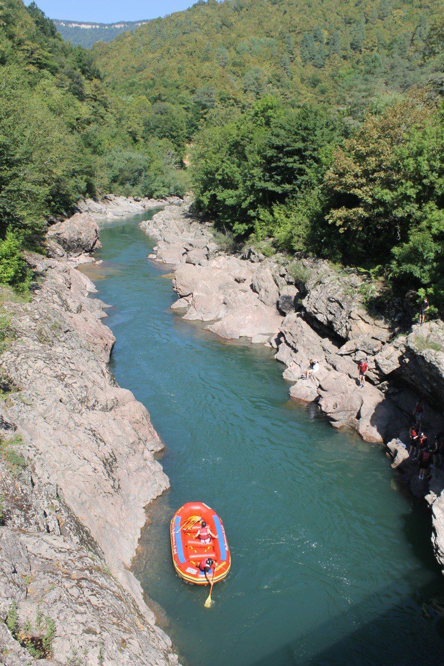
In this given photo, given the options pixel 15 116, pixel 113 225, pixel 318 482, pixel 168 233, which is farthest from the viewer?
pixel 113 225

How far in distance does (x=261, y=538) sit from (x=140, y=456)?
408cm

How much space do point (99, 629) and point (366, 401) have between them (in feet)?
42.6

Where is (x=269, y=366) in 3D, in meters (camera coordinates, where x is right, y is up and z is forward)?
(2.26, -1.58, 21.59)

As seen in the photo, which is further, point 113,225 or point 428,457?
point 113,225

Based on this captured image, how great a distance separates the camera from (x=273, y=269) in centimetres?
2742

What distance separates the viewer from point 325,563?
11.3m

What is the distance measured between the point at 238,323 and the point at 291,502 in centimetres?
1310

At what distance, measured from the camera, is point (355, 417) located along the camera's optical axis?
1728 cm

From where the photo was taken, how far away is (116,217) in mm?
55531

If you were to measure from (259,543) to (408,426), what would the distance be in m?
7.48

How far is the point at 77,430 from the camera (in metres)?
11.6

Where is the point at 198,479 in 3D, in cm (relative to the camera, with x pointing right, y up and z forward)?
(-73, -446, 1377)

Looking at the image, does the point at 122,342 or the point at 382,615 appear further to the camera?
the point at 122,342

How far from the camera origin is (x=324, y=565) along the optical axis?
444 inches

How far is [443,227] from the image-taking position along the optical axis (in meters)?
16.2

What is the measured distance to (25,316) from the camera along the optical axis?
14000 millimetres

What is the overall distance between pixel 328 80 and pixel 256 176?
58745 millimetres

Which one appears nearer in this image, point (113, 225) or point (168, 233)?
point (168, 233)

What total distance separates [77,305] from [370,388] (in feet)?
40.1

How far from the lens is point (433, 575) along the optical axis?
11.2m

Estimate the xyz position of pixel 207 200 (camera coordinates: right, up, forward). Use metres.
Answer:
(-1.38, 12.59, 42.81)

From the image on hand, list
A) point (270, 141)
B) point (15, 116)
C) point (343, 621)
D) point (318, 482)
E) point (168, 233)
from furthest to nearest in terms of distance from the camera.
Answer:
point (168, 233)
point (270, 141)
point (15, 116)
point (318, 482)
point (343, 621)
